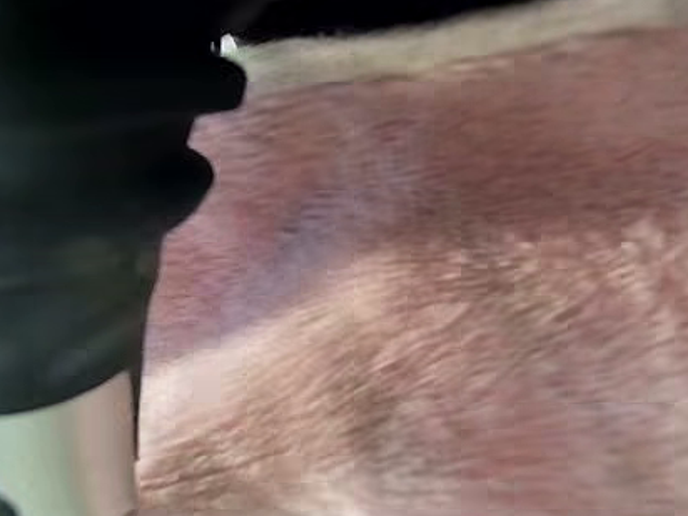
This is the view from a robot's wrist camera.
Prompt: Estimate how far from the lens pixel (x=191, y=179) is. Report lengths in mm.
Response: 78mm

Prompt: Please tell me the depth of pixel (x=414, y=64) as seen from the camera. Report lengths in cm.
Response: 11.3cm

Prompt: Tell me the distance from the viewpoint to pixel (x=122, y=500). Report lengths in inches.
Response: 3.9in

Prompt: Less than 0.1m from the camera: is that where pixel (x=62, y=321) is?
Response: yes

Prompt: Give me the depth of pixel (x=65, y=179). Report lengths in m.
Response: 0.063m

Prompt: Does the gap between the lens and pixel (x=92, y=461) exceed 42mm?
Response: yes

